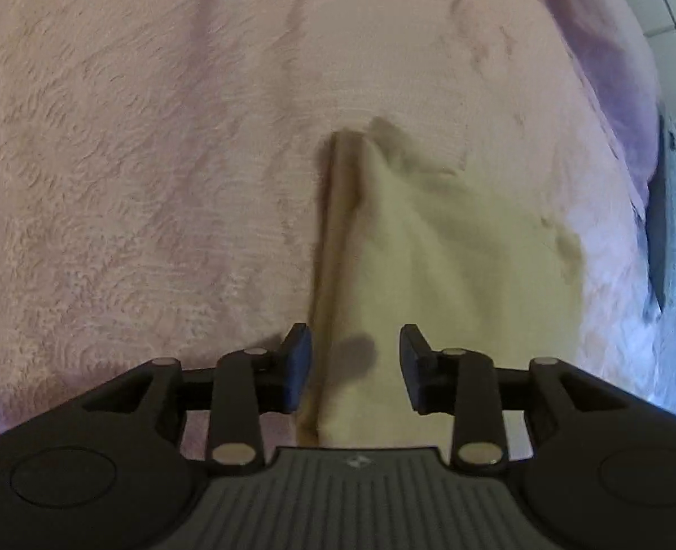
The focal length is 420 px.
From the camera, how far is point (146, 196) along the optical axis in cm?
15.5

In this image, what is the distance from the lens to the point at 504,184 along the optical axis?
33.1 centimetres

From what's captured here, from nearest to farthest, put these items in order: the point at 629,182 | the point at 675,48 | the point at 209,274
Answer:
the point at 209,274 < the point at 629,182 < the point at 675,48

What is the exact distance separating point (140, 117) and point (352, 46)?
0.475ft

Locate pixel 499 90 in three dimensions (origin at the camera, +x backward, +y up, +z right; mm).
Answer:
(-344, 170, 148)

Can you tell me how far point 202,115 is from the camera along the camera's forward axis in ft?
0.566

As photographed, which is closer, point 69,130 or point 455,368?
point 455,368

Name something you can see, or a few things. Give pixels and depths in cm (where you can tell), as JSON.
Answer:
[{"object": "wide pink textured bedspread", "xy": [112, 109], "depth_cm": 14.4}, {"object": "pale cream folded cloth", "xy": [422, 256]}]

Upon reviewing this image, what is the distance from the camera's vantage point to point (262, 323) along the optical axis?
0.611ft

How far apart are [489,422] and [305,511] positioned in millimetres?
38

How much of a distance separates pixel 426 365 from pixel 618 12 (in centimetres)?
68.1

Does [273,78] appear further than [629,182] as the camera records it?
No

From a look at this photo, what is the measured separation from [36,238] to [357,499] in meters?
0.137

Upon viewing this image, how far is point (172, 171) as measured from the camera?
0.163 metres

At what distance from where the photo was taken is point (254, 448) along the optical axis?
6.8cm

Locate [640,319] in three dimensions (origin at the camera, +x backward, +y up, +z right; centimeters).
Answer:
(-61.8, -8.9, 54.2)

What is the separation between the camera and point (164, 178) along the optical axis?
160mm

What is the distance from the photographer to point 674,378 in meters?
0.830
